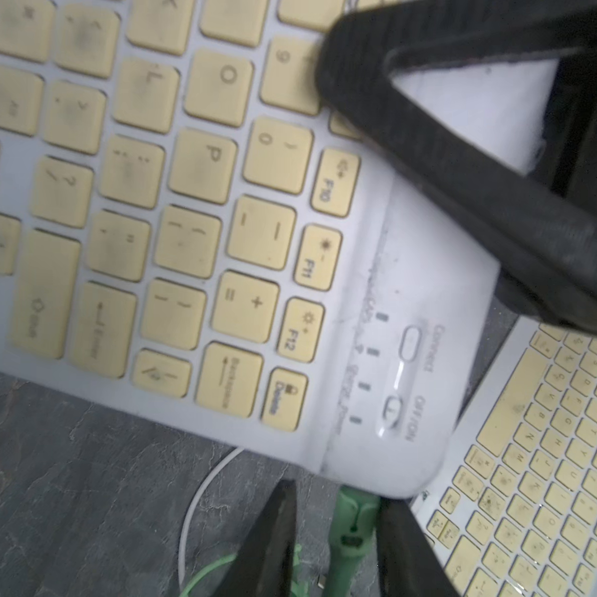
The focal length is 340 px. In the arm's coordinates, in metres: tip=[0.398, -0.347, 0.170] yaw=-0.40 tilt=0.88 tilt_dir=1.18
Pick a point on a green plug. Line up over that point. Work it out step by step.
Green plug: pixel (351, 538)
Spot straight below the gripper: (337, 490)
Error right in the image ~ 0.004 m
Error up in the image ~ -0.009 m
Image right, in the arm's axes = (cos(yaw), sin(yaw)) = (cos(-0.40), sin(-0.40)) = (0.921, -0.389)
Image up, in the arm's axes = (-sin(yaw), cos(yaw)) = (0.389, 0.921)
Move = error right * image right + error up * image up = 0.004 * (0.921, -0.389) + (-0.009) * (0.389, 0.921) = (0.000, -0.010) m
New position = tip + move = (0.398, -0.347) + (0.000, -0.010) = (0.398, -0.357) m
Length of the move = sqrt(0.000**2 + (-0.010)**2) = 0.010 m
Lined up before the move (within 0.02 m)? 0.010 < 0.02, so yes
